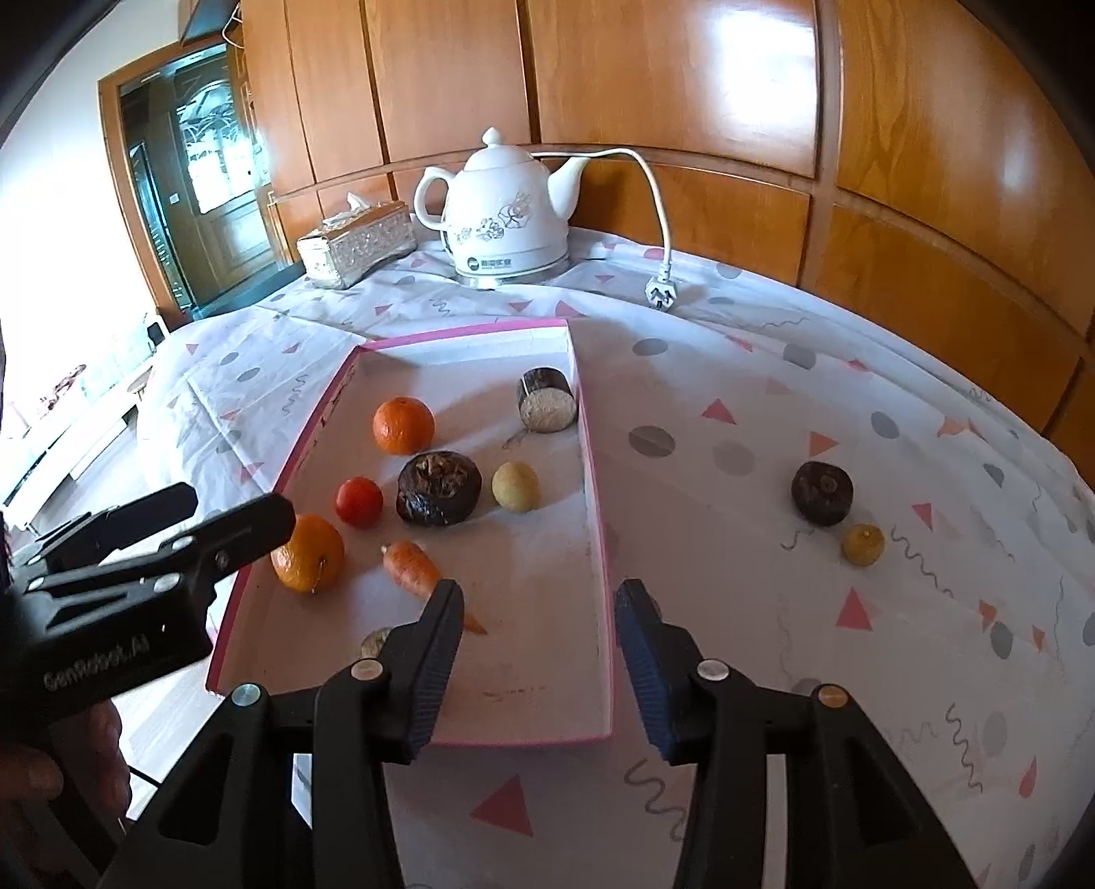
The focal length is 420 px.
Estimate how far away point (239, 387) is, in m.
0.38
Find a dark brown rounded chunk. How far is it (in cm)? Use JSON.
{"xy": [822, 489], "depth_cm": 20.3}
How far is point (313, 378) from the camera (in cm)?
36.3
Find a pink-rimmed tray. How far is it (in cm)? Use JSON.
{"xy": [534, 680], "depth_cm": 16.4}
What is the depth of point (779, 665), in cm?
15.9
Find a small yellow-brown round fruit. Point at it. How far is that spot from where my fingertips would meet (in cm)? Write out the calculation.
Where the fingertips would meet: at (541, 593), depth ≈ 12.9 cm
Small yellow-brown round fruit: at (514, 485), depth ≈ 21.3 cm
Forward = object depth - fingertip depth = 21.3 - 12.9 = 8.4 cm
Right of the fingertips ≈ -1.3 cm
Down from the fingertips ≈ -3.2 cm
Distance = sqrt(forward^2 + right^2 + down^2) = sqrt(8.4^2 + (-1.3)^2 + (-3.2)^2) = 9.1 cm
